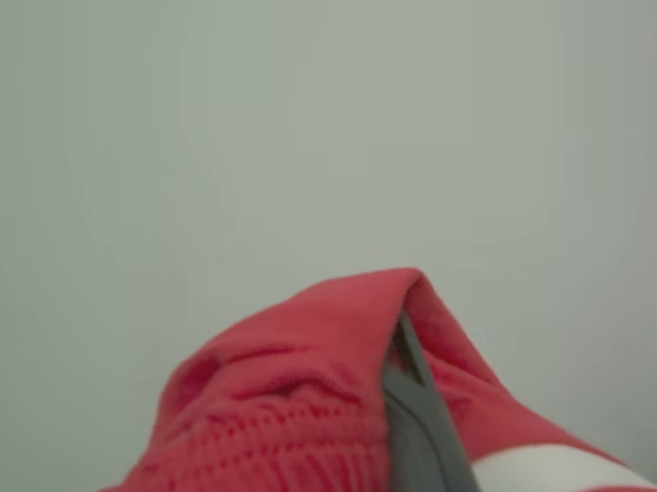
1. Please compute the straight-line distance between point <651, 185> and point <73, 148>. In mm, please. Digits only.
736
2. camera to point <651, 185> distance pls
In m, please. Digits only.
0.568
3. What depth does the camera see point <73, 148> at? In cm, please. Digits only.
70.6
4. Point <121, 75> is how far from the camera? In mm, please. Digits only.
680
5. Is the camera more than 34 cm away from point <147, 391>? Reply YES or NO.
YES
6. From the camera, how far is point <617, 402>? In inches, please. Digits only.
23.9
